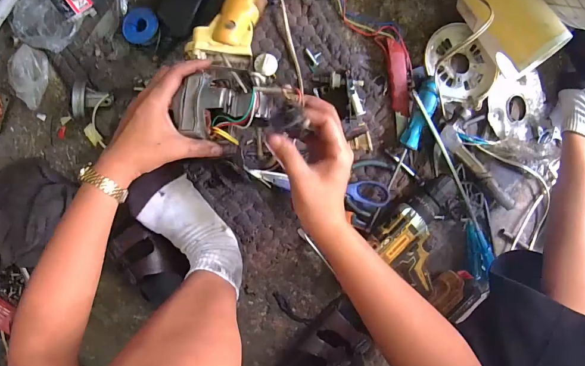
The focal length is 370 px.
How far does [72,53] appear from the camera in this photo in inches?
18.67

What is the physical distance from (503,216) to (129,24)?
682 millimetres

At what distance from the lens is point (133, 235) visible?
50.9 cm

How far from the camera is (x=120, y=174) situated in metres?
0.35

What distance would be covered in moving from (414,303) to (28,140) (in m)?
0.63

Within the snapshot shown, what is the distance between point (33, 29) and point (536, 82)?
828mm

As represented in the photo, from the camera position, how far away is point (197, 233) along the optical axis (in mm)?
469

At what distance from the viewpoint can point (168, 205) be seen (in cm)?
46.3

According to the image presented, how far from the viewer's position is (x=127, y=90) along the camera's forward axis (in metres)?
0.49

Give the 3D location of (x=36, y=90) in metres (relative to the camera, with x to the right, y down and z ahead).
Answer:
(-0.397, -0.159, 0.469)

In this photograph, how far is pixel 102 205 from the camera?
33.1 centimetres

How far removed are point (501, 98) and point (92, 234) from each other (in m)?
0.60

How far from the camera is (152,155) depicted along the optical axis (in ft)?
1.20

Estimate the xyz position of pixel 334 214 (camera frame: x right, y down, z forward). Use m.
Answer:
(0.042, 0.030, 0.361)

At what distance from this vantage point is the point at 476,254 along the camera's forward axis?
58.5 centimetres

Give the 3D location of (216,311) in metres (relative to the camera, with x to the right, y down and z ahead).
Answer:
(-0.072, 0.122, 0.332)

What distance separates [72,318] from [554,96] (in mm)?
778
